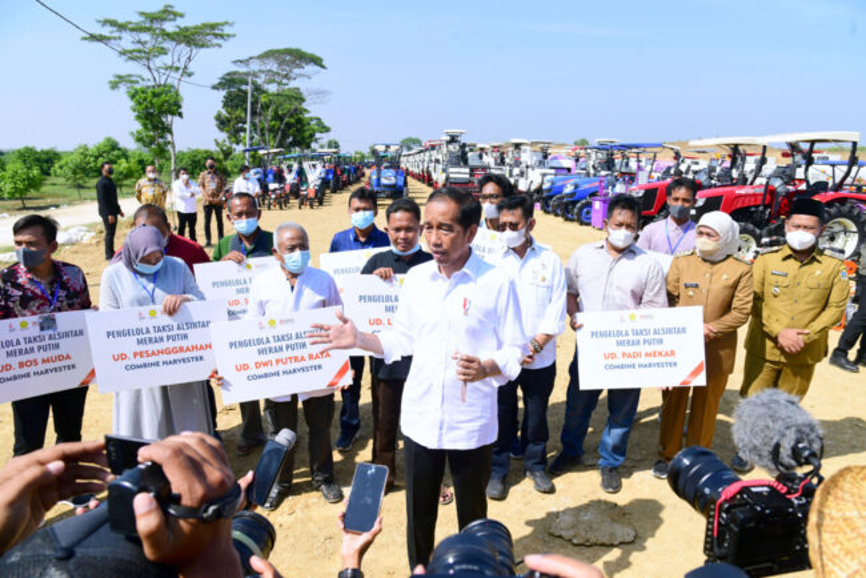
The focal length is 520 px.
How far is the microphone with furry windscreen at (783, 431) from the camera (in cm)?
161.3
